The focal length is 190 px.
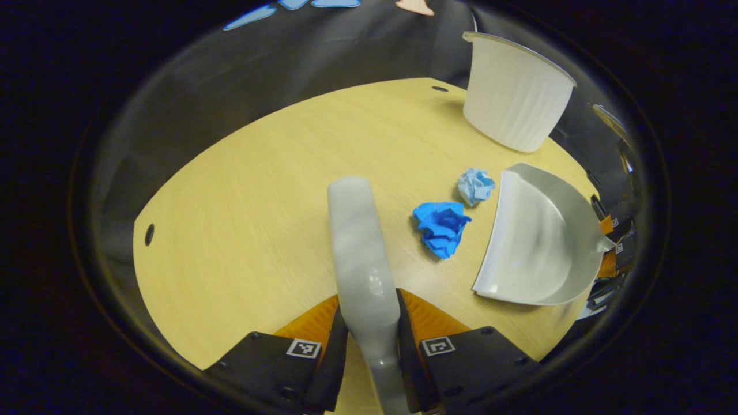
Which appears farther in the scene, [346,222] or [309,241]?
[309,241]

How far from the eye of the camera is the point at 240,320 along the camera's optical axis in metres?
0.12

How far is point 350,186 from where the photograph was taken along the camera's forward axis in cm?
14.3

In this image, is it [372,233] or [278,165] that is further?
[278,165]

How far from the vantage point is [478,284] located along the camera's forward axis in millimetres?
150

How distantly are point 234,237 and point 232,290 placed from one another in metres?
0.07

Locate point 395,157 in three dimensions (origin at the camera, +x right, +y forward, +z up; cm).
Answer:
(3.8, 24.8, 8.3)

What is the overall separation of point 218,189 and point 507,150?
53.9cm

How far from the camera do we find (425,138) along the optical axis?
0.910ft

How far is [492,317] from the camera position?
12.7 centimetres

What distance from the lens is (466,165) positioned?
24.4 cm

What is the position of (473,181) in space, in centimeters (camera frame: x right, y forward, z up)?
(12.5, 19.0, 3.8)

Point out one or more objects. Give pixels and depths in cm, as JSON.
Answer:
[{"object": "bench", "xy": [247, 219], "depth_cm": 19.4}]

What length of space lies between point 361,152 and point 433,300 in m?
0.23

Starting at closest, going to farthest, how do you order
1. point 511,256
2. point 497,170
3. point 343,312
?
point 343,312
point 511,256
point 497,170

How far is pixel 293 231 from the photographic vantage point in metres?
0.19

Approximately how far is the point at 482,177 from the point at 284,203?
249mm

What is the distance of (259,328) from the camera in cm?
12.3
